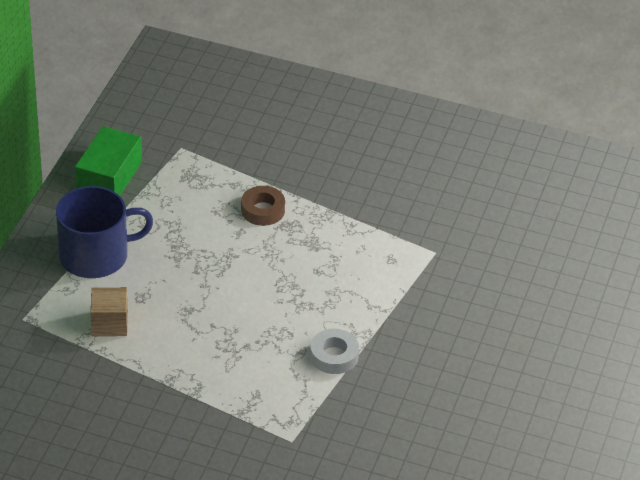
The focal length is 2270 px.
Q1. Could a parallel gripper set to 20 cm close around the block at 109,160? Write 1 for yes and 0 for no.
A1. 1

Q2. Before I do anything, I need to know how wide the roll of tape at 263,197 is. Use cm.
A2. About 6 cm.

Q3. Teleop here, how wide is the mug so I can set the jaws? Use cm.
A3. About 11 cm.

